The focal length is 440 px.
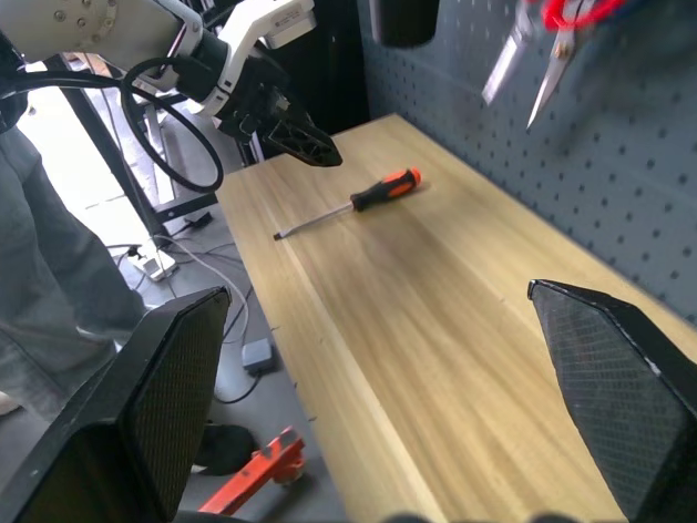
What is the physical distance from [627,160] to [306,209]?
31.7 centimetres

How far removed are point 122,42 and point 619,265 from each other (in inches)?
16.55

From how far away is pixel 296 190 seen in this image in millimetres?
541

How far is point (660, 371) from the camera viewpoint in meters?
0.063

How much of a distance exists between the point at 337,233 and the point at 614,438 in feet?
1.327

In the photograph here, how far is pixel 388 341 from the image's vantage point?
0.359 metres

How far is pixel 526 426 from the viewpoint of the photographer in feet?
0.968

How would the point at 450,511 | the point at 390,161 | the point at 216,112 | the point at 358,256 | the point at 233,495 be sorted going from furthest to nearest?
1. the point at 233,495
2. the point at 390,161
3. the point at 358,256
4. the point at 216,112
5. the point at 450,511

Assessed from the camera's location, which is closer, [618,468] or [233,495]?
[618,468]

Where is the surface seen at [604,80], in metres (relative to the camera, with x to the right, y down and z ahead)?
(0.193, -0.136, 0.325)

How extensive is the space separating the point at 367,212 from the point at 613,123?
0.245 meters

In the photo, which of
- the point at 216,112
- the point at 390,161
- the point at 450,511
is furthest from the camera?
the point at 390,161

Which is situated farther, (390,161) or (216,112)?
(390,161)

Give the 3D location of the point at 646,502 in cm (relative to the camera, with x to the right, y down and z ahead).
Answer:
(4.5, 3.6, 6.5)

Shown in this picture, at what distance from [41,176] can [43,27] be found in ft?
2.090

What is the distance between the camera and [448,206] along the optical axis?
0.473m

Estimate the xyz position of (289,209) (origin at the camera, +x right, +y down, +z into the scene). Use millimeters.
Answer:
(-69, -61, 512)

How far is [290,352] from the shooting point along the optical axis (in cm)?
36.9

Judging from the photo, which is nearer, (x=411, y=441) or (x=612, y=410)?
(x=612, y=410)

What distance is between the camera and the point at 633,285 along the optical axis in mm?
365

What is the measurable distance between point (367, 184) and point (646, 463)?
478 mm

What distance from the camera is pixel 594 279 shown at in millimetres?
372

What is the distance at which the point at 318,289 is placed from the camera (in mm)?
414
